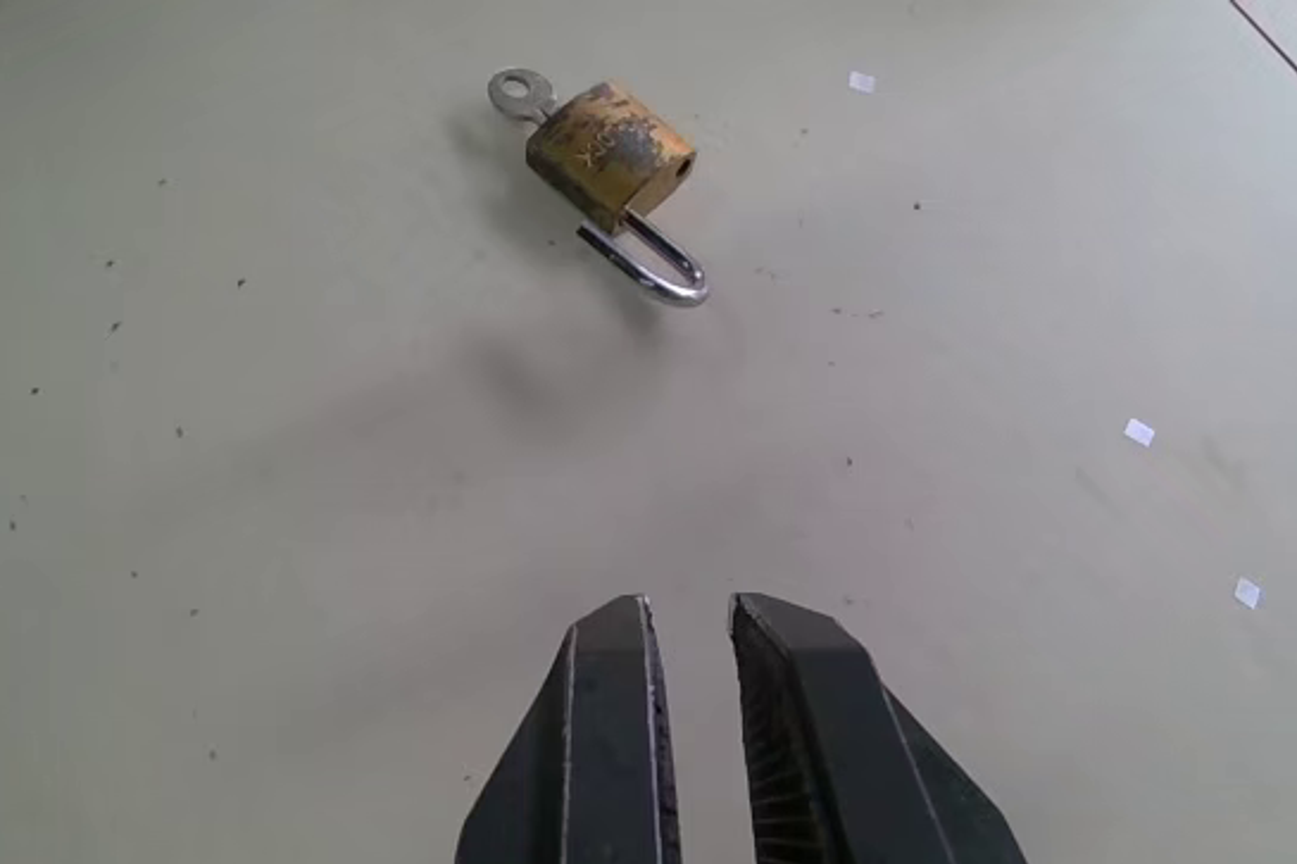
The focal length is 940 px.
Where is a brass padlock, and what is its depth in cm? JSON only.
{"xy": [600, 148], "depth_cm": 18.4}
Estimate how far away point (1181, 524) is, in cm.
17.9
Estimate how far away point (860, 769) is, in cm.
6.8
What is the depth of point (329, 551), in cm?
16.1
